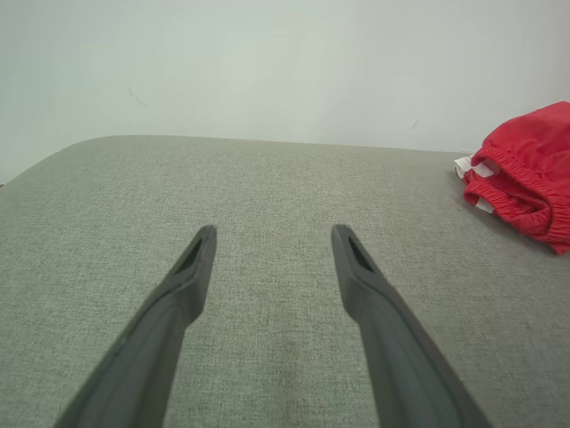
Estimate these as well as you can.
### Give the depth of the garment relative to the camera. Reply in plain English. Write null for anything that's not in the picture.
25.0 centimeters, roughly.

### How far back from the lens is point (51,100)? Reply in plain English.
Close to 51.8 centimeters.

### How far from point (157,323) is point (108,69)? Reply in plain English.
Somewhere around 59.7 centimeters.

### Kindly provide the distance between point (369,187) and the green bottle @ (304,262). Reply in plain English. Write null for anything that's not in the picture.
null

